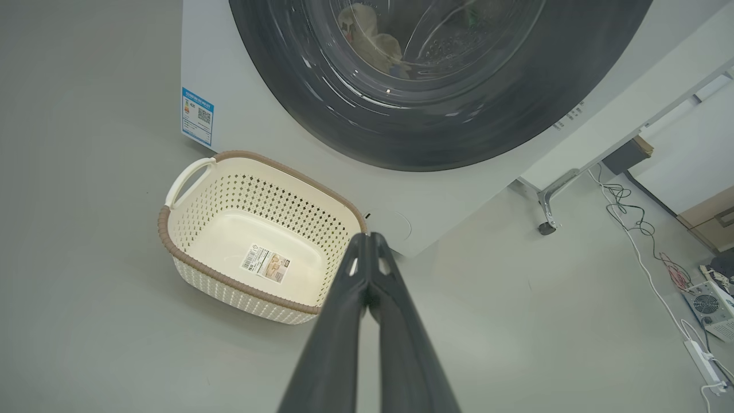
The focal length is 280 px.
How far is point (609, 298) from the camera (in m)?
1.110
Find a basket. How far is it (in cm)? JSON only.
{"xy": [258, 227], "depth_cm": 57.0}
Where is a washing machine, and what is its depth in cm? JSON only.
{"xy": [409, 98], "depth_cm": 43.7}
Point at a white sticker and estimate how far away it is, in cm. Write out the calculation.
Position in the image: (264, 263)
Edges: (246, 255), (285, 272)
Apparent size = sqrt((285 - 246)^2 + (272 - 255)^2) = 43 px
True size ≈ 8.0 cm
Distance = focal length * true size / apparent size = 280 * 8.0 / 43 = 52.1 cm
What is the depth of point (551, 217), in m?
1.157
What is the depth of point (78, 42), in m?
0.662
